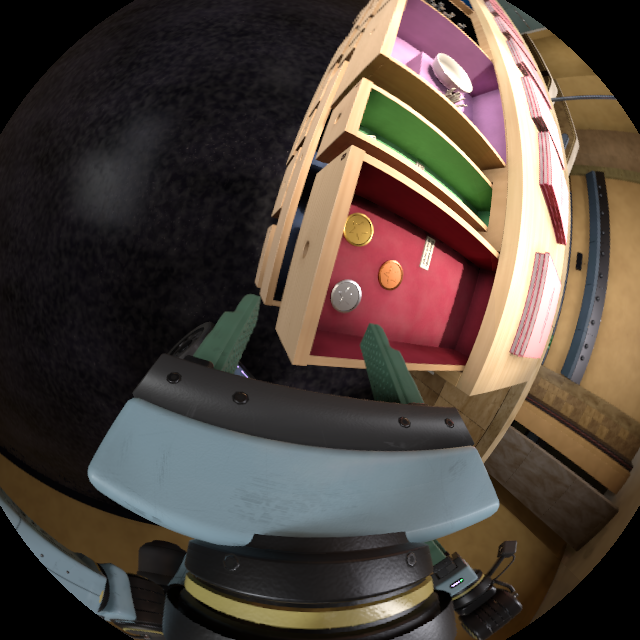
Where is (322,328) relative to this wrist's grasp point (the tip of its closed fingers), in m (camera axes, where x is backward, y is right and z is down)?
(-0.182, 0.009, 0.011)

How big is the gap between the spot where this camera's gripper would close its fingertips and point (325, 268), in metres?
0.073

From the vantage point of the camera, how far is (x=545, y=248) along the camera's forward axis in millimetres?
327

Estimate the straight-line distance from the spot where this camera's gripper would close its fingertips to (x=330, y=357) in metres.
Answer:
0.097

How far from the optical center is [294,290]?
258 mm

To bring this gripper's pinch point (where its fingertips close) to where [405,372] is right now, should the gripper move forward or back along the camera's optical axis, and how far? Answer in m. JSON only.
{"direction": "back", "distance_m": 0.042}

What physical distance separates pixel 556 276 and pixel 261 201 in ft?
3.819

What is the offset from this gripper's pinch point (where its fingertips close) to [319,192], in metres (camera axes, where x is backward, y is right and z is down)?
(-0.085, 0.004, -0.155)

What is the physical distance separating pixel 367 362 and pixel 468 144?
46.2cm

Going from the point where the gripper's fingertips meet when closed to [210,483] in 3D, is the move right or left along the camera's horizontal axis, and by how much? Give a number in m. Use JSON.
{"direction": "left", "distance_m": 0.017}

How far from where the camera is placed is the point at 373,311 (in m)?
0.357

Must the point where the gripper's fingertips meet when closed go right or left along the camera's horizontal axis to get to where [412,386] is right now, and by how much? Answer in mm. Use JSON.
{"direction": "right", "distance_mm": 51}

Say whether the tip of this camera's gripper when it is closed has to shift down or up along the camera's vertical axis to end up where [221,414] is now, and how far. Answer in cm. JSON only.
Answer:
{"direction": "down", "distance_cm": 2.2}

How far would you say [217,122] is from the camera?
715mm

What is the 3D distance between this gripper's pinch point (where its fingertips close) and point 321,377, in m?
1.265

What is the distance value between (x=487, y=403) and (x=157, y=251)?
1812 millimetres

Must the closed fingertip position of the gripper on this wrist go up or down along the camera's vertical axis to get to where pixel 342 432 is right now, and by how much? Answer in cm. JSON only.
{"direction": "down", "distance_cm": 2.9}

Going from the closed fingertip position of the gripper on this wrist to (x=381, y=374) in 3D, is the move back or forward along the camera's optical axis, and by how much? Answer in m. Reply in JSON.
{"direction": "back", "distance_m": 0.037}

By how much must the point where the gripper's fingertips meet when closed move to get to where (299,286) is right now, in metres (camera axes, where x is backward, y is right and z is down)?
(-0.089, -0.018, -0.038)

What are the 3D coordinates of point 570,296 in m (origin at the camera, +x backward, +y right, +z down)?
(-2.465, 5.189, -0.487)
